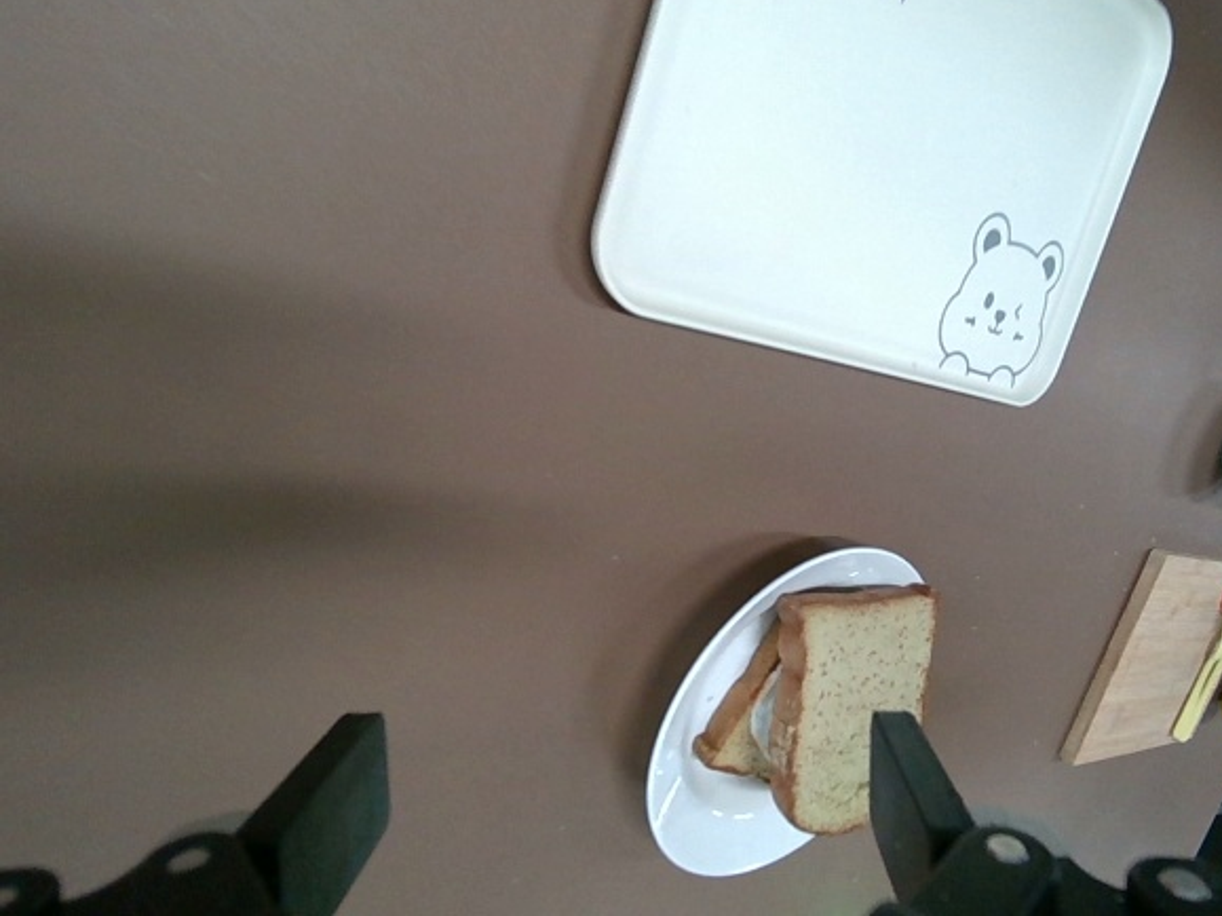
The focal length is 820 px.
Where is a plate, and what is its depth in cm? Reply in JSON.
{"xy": [720, 826], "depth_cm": 49.7}
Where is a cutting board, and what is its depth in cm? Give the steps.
Location: (1166, 632)
Endpoints: (1121, 753), (1211, 560)
Size in the image = √((1211 - 1121)² + (753 - 560)²) = 213 px
Physical size ≈ 23.6 cm
Distance = focal length × physical size / size in the image = 820 × 23.6 / 213 = 90.9 cm
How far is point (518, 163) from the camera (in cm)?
31.4
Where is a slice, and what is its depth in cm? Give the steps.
Location: (855, 651)
Endpoints: (845, 830), (857, 592)
Size in the image = √((857 - 845)² + (830 - 592)²) = 238 px
Physical size ≈ 14.0 cm
Distance = focal length × physical size / size in the image = 820 × 14.0 / 238 = 48.2 cm
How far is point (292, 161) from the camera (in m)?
0.27
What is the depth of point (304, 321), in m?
0.29
